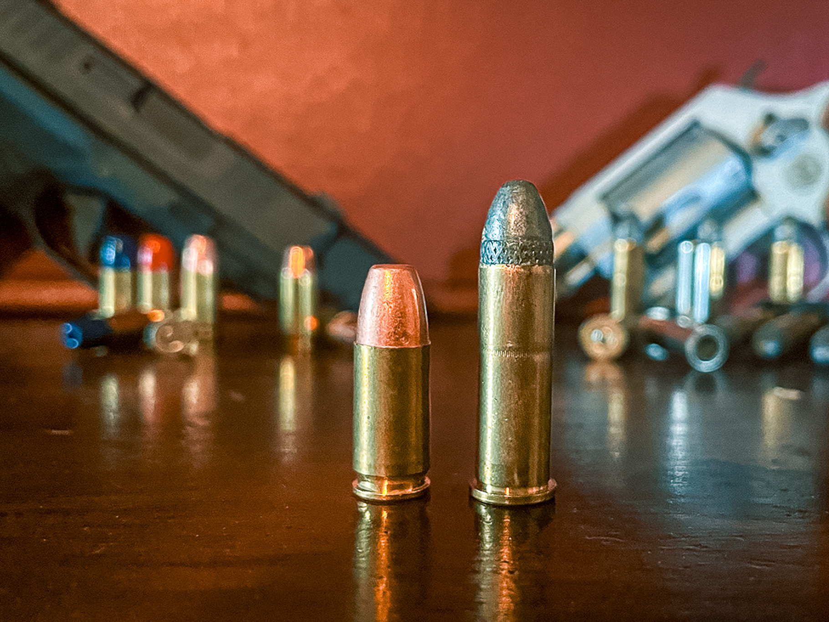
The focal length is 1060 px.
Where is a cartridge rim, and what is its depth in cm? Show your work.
Pixel: (512, 493)
Edges: (470, 493), (553, 493)
Size in pixels = 553 − 470 = 83 px
Actual size ≈ 1.2 cm
Distance = focal length × actual size ÷ size in pixels = 1060 × 1.2 ÷ 83 = 15.3 cm
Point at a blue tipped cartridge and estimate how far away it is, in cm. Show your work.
Pixel: (104, 330)
Edges: (61, 335), (148, 324)
Size in pixels = √((148 − 61)² + (335 − 324)²) = 88 px
Actual size ≈ 2.5 cm
Distance = focal length × actual size ÷ size in pixels = 1060 × 2.5 ÷ 88 = 30.1 cm
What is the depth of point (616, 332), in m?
0.30
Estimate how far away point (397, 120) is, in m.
0.42
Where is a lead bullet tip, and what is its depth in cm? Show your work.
Pixel: (517, 228)
Edges: (517, 264), (518, 180)
Size in pixels = √((518 − 517)² + (264 − 180)²) = 84 px
Actual size ≈ 1.2 cm
Distance = focal length × actual size ÷ size in pixels = 1060 × 1.2 ÷ 84 = 15.1 cm
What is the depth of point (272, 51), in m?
0.41
